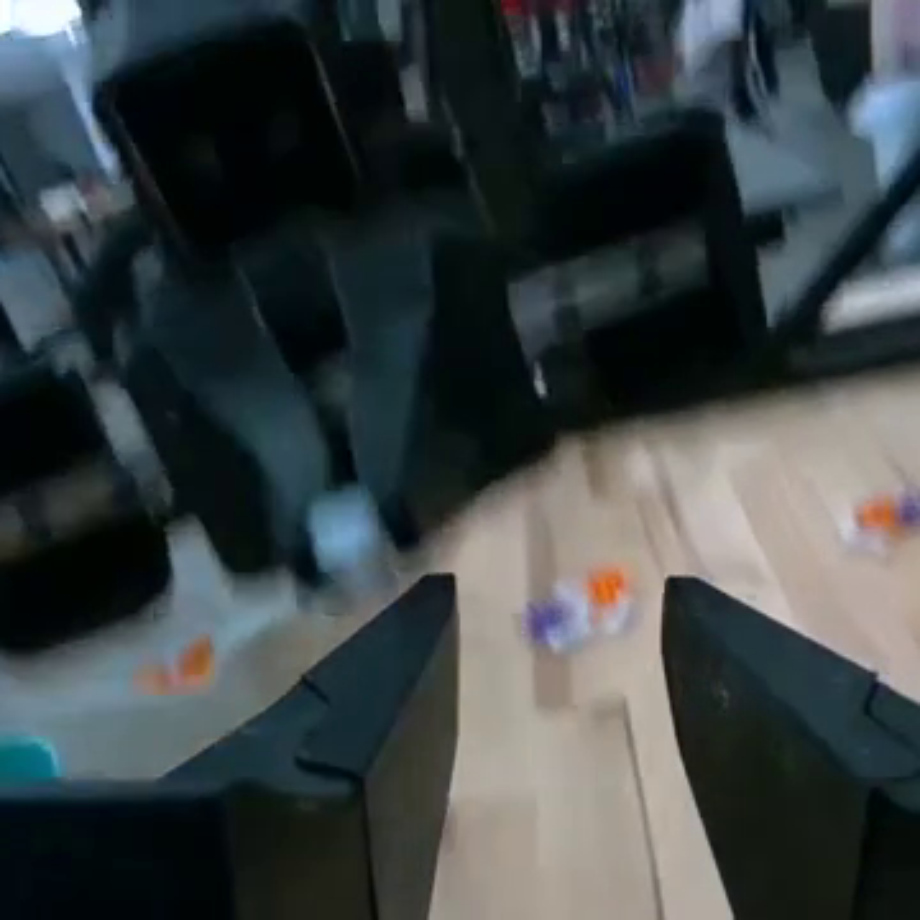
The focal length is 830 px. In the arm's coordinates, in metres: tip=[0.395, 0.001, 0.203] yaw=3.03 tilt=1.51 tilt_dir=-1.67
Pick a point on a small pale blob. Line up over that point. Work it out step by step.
Small pale blob: at (341, 535)
Where the gripper would land: below the picture
Gap right in the picture ~ -0.025 m
Gap up in the picture ~ -0.001 m
Picture right, in the arm's axes = (cos(yaw), sin(yaw)) = (cos(3.03), sin(3.03)) = (-0.994, 0.111)
Picture up, in the arm's axes = (-sin(yaw), cos(yaw)) = (-0.111, -0.994)
Move = gap right * picture right + gap up * picture up = -0.025 * (-0.994, 0.111) + (-0.001) * (-0.111, -0.994) = (0.025, -0.002) m
Goal = tip + move = (0.395, 0.001) + (0.025, -0.002) = (0.420, -0.001) m
Distance to move = sqrt(0.025**2 + (-0.002)**2) = 0.025 m
Lined up before moving (within 0.02 m)? 0.025 >= 0.02, so no
